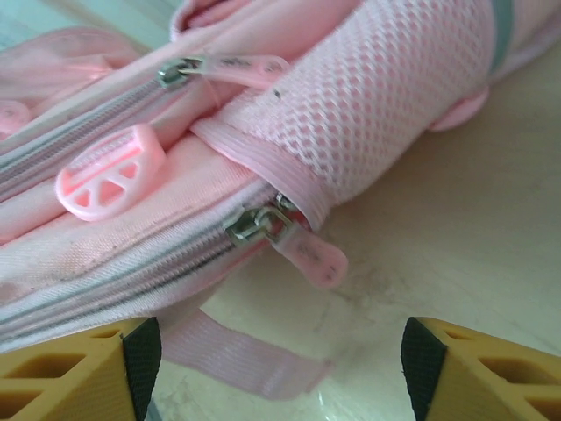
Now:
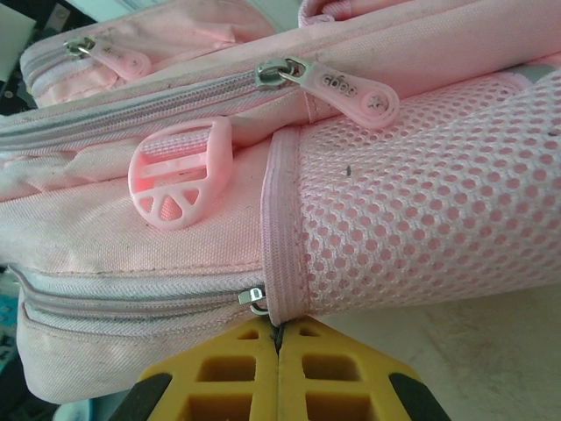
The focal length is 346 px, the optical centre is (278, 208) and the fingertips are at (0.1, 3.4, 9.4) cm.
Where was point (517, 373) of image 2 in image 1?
[401, 278]
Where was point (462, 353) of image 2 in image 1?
[359, 287]
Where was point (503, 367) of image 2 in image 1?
[390, 279]
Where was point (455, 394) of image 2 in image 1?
[364, 323]
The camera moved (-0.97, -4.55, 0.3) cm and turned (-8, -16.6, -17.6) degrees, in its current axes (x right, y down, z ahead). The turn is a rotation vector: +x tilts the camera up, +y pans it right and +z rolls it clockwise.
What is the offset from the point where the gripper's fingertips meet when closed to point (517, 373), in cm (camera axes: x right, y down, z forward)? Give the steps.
In image 1: (401, 278)
Lens distortion: small
With the camera's turn undone = (401, 278) rotated by (8, 16.6, 17.6) degrees = (499, 290)
Disparity in y = 290 - 373 = -83 px
Pixels from centre = 290 - 208 = 82 px
Depth = (focal length * move down - pixels from centre * move ahead) / disparity = (346 * (-4.55) - 82 * 0.3) / (-83) = (-1574.3 - 24.6) / (-83) = -1598.9 / (-83) = 19.3 cm
Right of the camera = (x - centre x) * depth / focal length = (517 - 278) * 19.3 / 346 = 13.3 cm
Down from the camera = (y - centre y) * depth / focal length = (373 - 208) * 19.3 / 346 = 9.2 cm
From the fingertips = (right, down, depth) - fingertips = (13.3, 9.2, 19.3) - (0.1, 3.4, 9.4) = (13.2, 5.8, 9.9) cm
If I closed now, would that point be between the fingertips? no
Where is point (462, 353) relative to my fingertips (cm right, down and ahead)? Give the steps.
In image 1: (359, 287)
Lens distortion: small
With the camera's turn undone = (359, 287) rotated by (8, 16.6, 17.6) degrees = (446, 282)
Disparity in y = 282 - 353 = -71 px
Pixels from centre = 282 - 208 = 74 px
Depth = (focal length * move down - pixels from centre * move ahead) / disparity = (346 * (-4.55) - 74 * 0.3) / (-71) = (-1574.3 - 22.2) / (-71) = -1596.5 / (-71) = 22.5 cm
Right of the camera = (x - centre x) * depth / focal length = (462 - 278) * 22.5 / 346 = 12.0 cm
Down from the camera = (y - centre y) * depth / focal length = (353 - 208) * 22.5 / 346 = 9.4 cm
From the fingertips = (right, down, depth) - fingertips = (12.0, 9.4, 22.5) - (0.1, 3.4, 9.4) = (11.9, 6.0, 13.1) cm
If I closed now, would that point be between the fingertips? no
